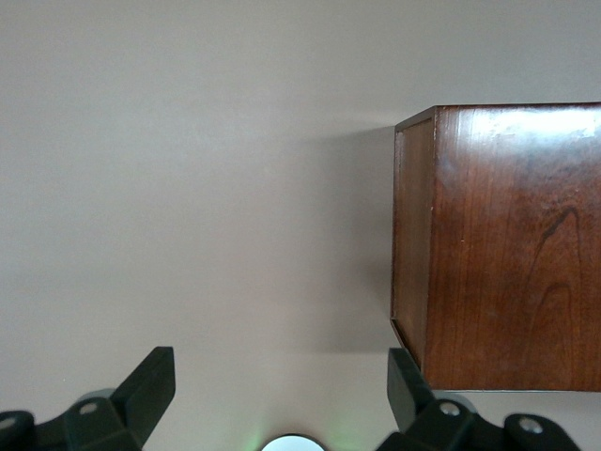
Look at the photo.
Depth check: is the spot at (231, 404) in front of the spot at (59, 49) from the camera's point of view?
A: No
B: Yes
A
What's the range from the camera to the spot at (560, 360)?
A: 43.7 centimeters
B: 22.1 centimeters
A
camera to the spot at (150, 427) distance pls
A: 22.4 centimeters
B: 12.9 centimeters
B
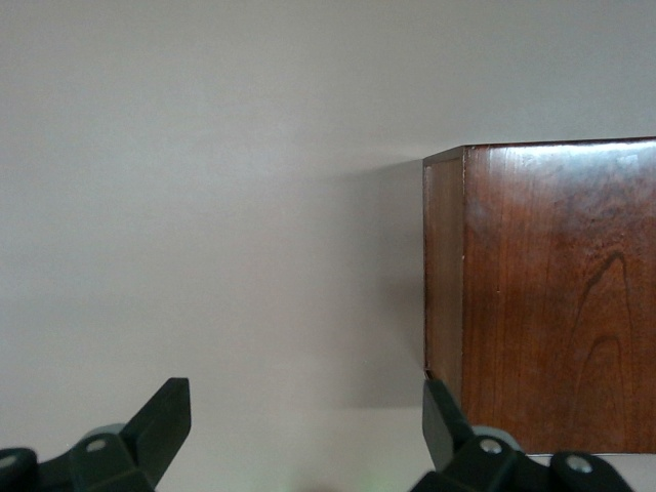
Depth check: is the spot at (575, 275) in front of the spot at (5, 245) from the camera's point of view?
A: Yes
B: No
A
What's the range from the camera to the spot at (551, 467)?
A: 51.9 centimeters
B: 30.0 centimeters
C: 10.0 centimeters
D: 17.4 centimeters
C
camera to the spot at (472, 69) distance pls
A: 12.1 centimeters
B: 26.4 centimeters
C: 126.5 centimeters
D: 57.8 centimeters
D
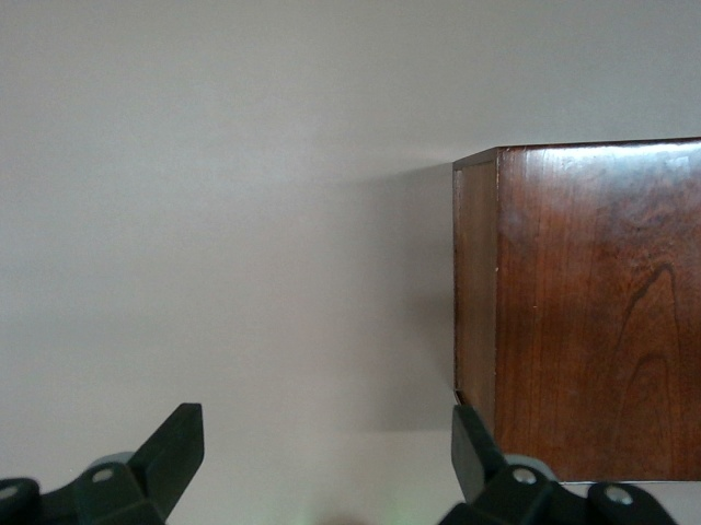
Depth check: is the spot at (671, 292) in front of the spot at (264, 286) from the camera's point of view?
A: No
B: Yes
B
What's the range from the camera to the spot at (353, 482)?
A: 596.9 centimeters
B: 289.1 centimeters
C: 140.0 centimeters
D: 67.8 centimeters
D
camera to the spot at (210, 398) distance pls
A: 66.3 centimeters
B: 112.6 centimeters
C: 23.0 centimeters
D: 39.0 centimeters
A
